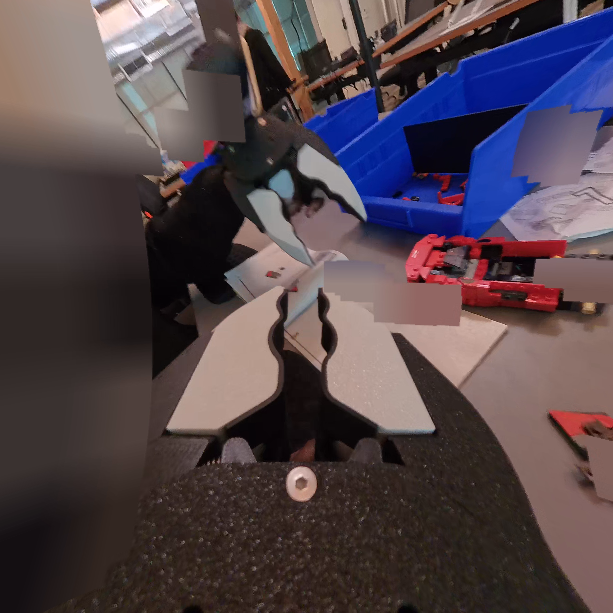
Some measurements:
- the car located at (481, 275) z distance from camera (inches): 9.0
- the grey board located at (464, 338) z distance from camera (inches): 8.3
- point (422, 369) z distance from camera (inches): 3.1
- point (137, 41) z distance from camera (inches): 174.4
- the dark sleeve located at (192, 232) z distance from camera (inches): 14.5
